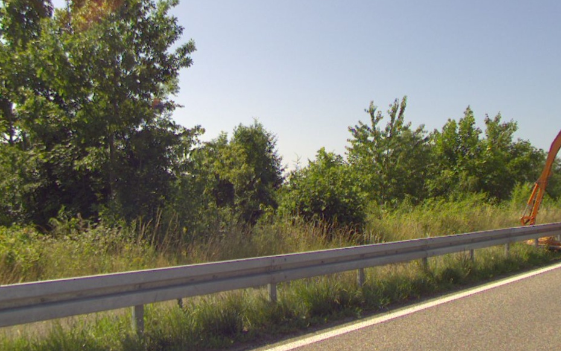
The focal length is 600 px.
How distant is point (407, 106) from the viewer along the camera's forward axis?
25.9 m

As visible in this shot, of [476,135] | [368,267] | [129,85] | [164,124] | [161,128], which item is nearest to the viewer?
[368,267]

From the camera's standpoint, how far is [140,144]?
50.5 ft

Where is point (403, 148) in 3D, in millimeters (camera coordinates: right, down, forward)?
(4947, -1036, 25087)

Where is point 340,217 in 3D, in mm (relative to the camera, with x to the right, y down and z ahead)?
(1457, 1001, 15135)

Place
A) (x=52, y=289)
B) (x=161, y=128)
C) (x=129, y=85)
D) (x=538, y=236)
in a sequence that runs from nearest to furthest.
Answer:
(x=52, y=289), (x=129, y=85), (x=538, y=236), (x=161, y=128)

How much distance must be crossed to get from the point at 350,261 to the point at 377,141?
1720cm

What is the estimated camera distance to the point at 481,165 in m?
34.7

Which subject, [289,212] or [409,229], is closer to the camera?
[289,212]

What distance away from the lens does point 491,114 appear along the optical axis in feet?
126

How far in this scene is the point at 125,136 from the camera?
17526mm

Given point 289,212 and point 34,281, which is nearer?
point 34,281

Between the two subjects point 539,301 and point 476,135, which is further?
point 476,135

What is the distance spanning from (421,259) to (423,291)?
1260 mm

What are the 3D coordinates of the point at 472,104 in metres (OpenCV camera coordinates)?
(10.86, -3.88, 35.96)

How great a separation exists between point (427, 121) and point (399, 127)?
116cm

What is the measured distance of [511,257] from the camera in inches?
483

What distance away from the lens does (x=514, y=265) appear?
464 inches

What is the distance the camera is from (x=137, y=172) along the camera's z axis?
15323 millimetres

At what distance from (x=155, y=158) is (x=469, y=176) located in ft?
77.6

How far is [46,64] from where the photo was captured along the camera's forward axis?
43.0 feet

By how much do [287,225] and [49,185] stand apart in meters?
7.16

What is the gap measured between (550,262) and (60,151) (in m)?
12.0
